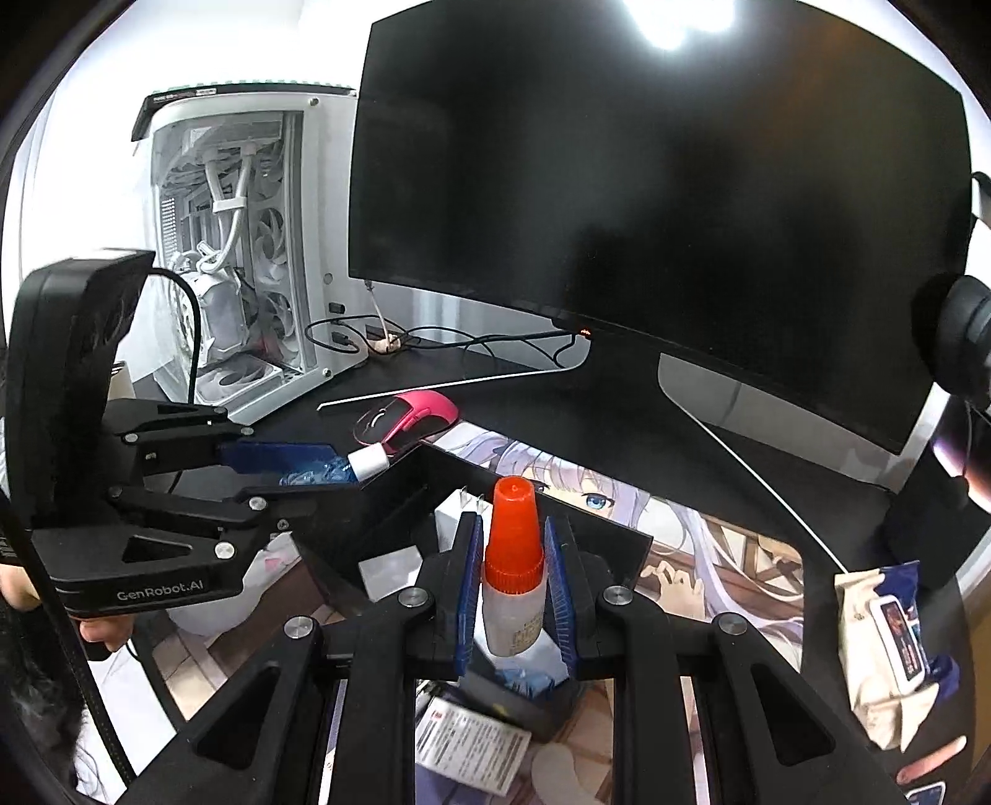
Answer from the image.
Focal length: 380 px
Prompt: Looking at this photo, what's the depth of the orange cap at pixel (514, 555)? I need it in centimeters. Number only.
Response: 10.6

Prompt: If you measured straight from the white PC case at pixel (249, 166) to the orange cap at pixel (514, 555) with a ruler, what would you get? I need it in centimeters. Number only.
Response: 46.2

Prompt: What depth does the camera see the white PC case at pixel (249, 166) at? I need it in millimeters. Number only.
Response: 262

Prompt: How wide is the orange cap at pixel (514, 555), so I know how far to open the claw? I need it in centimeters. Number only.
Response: 1.5

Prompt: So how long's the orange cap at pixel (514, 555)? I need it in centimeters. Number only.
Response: 3.5

